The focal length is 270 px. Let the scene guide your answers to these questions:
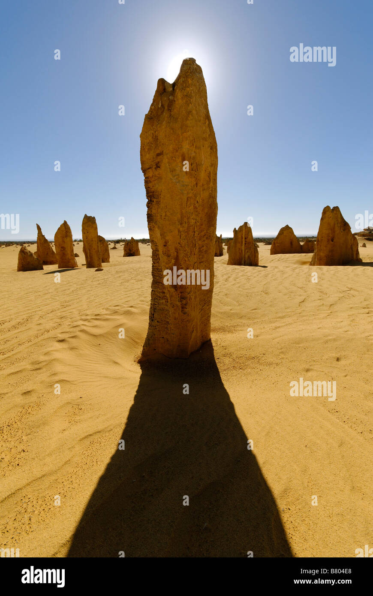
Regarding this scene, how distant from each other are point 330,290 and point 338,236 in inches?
197

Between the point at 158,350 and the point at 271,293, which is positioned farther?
the point at 271,293

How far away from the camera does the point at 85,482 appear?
1.78m

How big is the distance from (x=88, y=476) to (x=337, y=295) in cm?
577

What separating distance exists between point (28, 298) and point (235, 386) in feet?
18.0

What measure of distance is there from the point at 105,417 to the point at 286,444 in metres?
1.53

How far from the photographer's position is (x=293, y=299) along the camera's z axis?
5.80 meters

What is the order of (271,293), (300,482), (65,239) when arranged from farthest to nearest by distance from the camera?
(65,239), (271,293), (300,482)

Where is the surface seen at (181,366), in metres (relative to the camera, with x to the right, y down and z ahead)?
(-0.06, 0.87, 3.44)

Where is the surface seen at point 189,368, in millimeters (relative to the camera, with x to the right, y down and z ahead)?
(35, 888, 3396)

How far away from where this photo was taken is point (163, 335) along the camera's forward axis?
356cm

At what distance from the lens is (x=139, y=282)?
7.82 m

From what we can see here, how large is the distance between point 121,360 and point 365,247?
25853mm

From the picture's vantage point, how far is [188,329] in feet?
11.3

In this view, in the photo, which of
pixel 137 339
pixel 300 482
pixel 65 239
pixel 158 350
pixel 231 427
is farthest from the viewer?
pixel 65 239

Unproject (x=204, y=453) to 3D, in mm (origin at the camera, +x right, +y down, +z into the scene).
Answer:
(131, 1149, 2002)

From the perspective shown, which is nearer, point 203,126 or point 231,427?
point 231,427

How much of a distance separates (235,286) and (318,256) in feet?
17.5

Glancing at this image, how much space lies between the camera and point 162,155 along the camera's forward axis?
118 inches

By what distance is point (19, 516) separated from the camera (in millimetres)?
1577

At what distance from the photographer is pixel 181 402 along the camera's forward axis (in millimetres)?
2656

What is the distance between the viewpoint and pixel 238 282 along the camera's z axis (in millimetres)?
7523

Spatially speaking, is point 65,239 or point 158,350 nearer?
point 158,350
